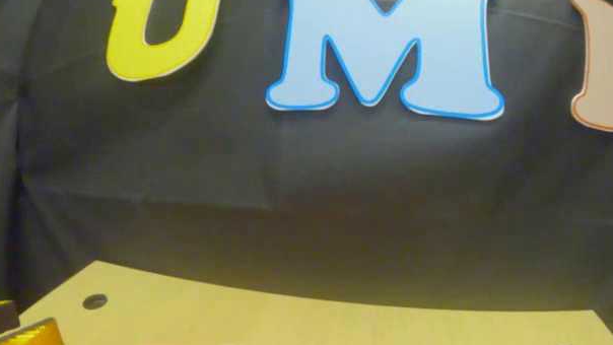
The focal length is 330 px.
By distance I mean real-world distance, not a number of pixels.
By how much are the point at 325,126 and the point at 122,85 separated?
43.5 cm

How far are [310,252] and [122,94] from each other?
0.516 m

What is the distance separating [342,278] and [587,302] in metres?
0.506

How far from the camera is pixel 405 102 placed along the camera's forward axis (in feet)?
1.505

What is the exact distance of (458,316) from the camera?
17.50 inches

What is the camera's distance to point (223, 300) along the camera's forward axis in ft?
1.668

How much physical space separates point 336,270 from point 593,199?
1.569 ft

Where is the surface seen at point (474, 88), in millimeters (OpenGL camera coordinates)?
(243, 156, -431)

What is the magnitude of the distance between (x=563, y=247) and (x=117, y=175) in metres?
0.858

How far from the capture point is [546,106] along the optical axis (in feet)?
1.318

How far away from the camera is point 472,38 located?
422mm

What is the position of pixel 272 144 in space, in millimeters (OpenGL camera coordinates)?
(-54, 51, -512)

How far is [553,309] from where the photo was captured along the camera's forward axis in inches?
16.85

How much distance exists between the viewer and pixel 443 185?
1.499 feet

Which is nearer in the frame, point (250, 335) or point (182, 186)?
point (250, 335)

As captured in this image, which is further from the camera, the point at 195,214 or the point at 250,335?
the point at 195,214

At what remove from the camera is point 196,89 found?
0.534 metres

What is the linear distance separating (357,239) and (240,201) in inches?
8.12

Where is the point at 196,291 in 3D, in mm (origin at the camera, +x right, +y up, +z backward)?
(-208, -235, -533)

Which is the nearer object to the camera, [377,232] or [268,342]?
[268,342]

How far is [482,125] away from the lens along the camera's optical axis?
1.421 ft
